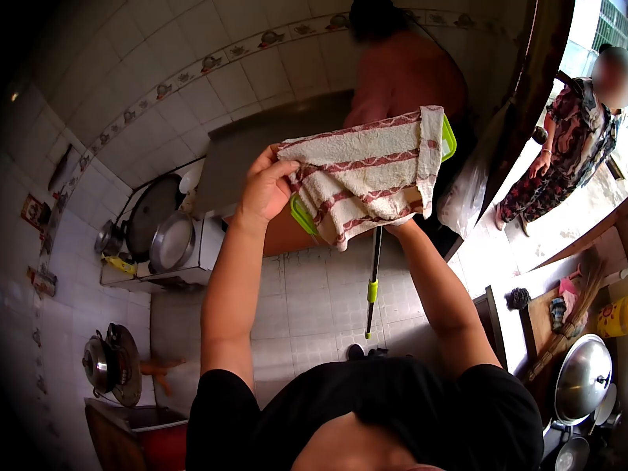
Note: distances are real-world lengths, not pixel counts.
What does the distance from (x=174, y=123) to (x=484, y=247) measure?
2.25 metres

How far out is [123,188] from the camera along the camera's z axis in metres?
1.67

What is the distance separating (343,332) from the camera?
1.43m

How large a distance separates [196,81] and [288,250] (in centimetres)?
131.2

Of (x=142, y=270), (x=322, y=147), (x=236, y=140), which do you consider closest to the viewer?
(x=322, y=147)

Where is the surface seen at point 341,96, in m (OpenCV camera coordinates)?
(0.186, -1.106, 1.675)

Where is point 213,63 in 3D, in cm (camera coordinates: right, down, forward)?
(-57.4, -91.9, 96.8)

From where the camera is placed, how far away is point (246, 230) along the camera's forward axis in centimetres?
32.9

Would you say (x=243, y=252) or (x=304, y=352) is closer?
(x=243, y=252)

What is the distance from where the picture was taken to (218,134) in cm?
142.3

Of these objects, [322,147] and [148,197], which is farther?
[148,197]

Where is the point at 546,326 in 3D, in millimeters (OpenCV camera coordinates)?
(749, 302, 463)

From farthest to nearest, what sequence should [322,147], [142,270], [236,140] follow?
[236,140], [142,270], [322,147]

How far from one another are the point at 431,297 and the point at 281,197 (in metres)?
0.30

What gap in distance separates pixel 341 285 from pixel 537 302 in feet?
3.91

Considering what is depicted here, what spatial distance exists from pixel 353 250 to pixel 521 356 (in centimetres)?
131.5

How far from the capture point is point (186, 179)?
1.38m

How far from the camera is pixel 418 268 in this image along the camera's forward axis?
1.256 ft

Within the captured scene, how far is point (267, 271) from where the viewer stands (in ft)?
5.64

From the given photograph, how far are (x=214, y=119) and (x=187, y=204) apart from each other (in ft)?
1.78

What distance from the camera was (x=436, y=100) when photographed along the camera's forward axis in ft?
1.97

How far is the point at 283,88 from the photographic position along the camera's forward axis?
114.1 centimetres

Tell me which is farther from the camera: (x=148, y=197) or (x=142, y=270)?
(x=148, y=197)
